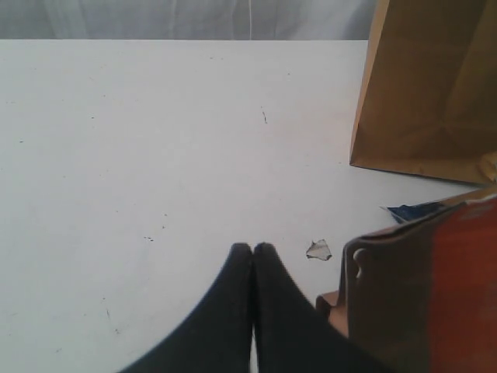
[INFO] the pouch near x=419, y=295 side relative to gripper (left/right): right
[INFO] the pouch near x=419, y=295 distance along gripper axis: 1.2 centimetres
